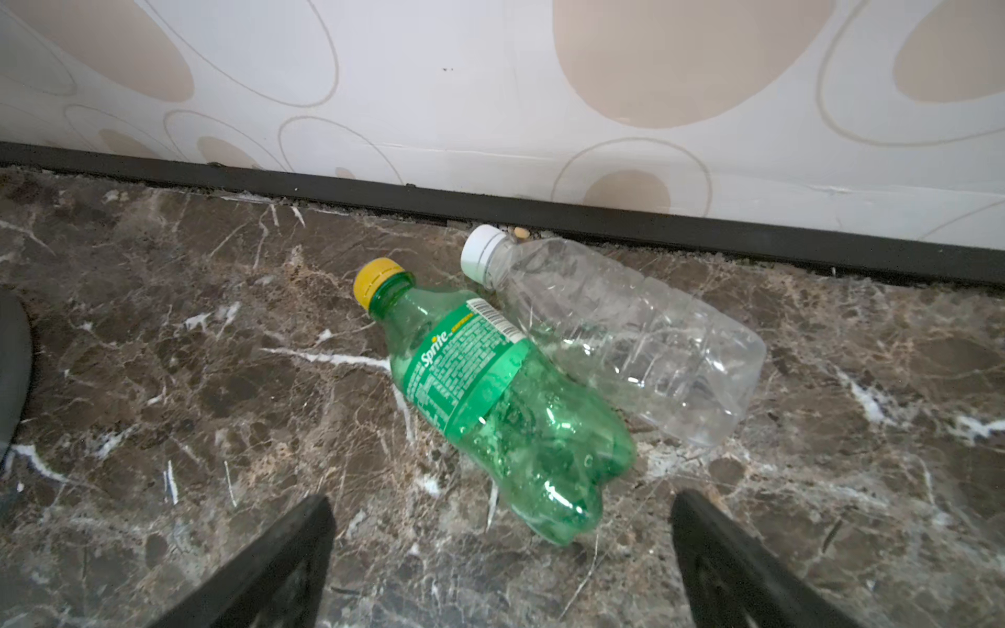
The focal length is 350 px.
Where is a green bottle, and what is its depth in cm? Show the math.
Position in the image: (490, 391)
Edge pixels: (367, 264), (602, 499)
Apparent span = √((602 - 367)² + (499 - 264)²) = 332 px
Real span ≈ 15.6 cm
Distance from the camera = focal length × real span / apparent span = 350 × 15.6 / 332 = 16.4 cm
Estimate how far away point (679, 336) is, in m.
0.161
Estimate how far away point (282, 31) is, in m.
0.190
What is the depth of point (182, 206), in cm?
28.5
